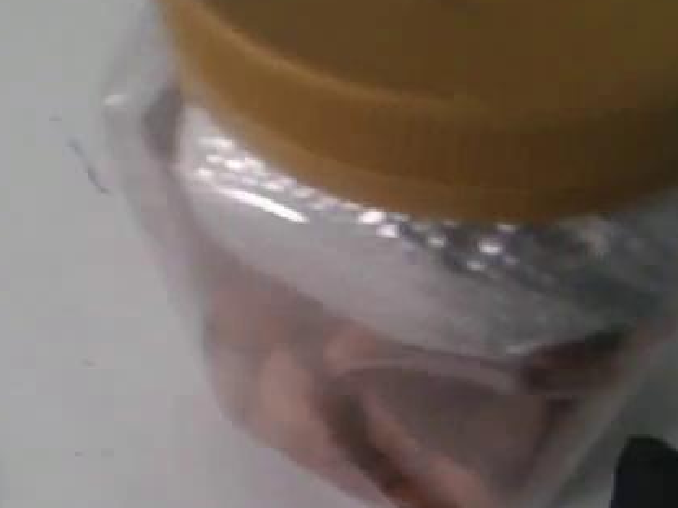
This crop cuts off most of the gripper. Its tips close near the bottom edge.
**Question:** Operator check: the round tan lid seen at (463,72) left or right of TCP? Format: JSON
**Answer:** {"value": "right"}

